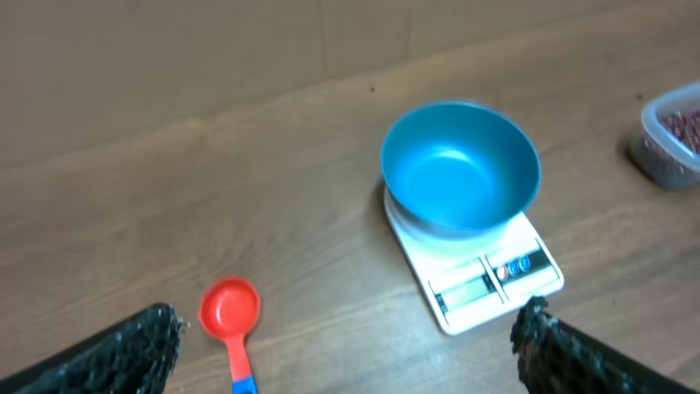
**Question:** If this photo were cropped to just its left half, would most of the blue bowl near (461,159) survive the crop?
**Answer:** No.

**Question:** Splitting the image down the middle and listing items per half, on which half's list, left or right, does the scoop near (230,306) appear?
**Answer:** Left.

